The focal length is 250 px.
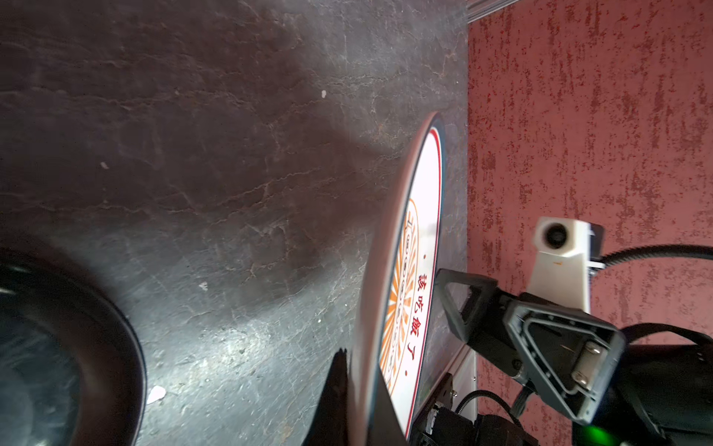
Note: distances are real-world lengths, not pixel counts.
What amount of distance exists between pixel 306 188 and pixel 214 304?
10.9 centimetres

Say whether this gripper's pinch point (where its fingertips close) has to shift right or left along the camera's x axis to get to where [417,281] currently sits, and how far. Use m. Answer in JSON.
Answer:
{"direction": "right", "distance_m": 0.049}

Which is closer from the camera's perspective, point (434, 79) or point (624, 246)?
point (434, 79)

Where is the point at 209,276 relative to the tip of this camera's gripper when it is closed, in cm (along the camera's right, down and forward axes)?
(-9.4, -1.7, 7.1)

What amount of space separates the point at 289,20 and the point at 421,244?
19.8 centimetres

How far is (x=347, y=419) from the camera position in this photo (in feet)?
0.212

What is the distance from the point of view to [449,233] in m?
0.507

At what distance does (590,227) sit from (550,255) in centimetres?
3.6

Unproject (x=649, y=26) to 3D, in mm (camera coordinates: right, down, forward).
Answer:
(518, -319, 440)

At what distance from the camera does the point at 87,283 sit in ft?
0.403

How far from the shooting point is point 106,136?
0.125m

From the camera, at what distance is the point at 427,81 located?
16.00 inches

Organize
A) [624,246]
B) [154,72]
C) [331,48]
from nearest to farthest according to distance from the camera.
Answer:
[154,72] < [331,48] < [624,246]

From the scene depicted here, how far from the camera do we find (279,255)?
20.4cm

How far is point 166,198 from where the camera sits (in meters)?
0.145

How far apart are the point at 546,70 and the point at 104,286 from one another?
0.748 metres

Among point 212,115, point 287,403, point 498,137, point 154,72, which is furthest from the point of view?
point 498,137

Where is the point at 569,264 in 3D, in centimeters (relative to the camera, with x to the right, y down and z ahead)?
(17.9, 3.3, 20.8)

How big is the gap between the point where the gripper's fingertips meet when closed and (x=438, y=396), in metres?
0.464

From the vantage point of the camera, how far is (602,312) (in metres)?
0.515

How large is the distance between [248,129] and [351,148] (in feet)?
0.377

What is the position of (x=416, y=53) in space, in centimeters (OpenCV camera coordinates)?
(9.2, -23.4, 37.3)

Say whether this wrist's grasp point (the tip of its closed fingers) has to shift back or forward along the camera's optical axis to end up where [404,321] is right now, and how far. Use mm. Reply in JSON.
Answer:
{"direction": "forward", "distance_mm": 79}

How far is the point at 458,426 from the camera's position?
40.0 centimetres

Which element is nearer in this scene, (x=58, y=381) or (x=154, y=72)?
(x=58, y=381)

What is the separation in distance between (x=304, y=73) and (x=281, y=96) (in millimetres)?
35
